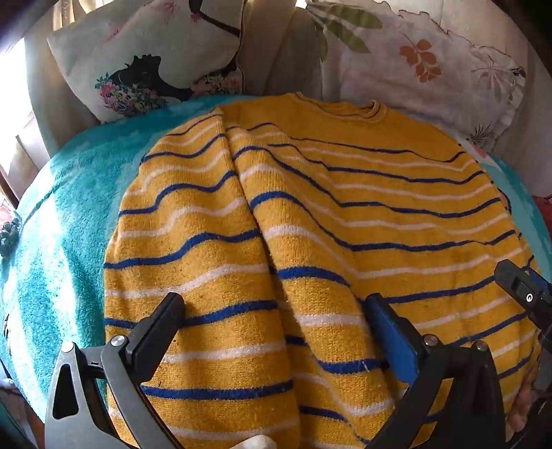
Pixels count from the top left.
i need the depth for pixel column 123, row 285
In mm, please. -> Maybe 104 mm.
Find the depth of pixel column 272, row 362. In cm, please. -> Close to 7.9 cm.
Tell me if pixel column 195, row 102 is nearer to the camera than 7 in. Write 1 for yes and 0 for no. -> 0
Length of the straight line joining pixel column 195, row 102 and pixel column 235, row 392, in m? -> Roughly 0.368 m.
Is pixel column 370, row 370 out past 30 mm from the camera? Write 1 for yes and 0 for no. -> 1
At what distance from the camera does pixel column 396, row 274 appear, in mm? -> Estimated at 112 mm.
